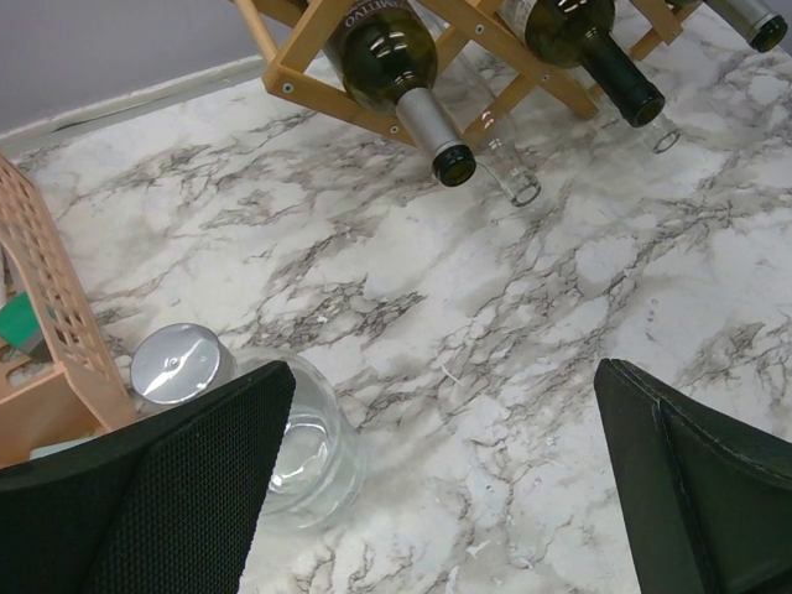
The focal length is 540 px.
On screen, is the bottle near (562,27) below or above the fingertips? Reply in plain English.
The bottle near (562,27) appears above the fingertips in the image.

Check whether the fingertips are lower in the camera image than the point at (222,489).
No.

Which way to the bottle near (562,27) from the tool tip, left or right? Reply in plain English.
That's right.

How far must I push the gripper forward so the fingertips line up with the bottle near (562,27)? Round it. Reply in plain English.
0.34 meters or so.

